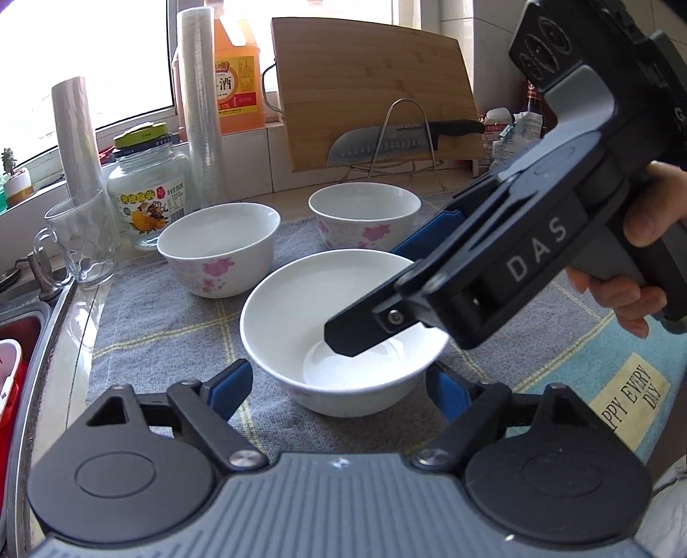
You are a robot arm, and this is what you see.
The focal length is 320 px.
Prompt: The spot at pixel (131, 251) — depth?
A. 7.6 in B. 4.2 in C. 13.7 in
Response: C.

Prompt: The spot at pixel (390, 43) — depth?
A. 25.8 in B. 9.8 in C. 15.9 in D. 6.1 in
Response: C.

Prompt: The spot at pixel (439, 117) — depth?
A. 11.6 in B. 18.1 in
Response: B.

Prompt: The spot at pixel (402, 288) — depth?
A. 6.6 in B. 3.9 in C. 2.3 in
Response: B.

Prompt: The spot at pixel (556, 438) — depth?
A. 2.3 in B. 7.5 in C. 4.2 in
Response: A.

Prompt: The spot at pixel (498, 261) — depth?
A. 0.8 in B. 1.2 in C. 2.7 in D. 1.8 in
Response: C.

